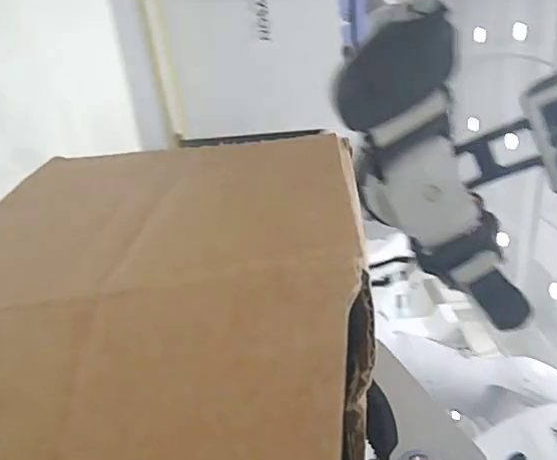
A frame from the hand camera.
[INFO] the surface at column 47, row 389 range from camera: 0.07 meters
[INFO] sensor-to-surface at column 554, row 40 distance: 5.67 meters
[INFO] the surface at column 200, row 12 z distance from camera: 3.12 meters
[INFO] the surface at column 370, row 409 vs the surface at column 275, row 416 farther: the surface at column 370, row 409
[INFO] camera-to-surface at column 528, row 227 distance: 6.15 meters
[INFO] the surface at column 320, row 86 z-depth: 3.14 meters
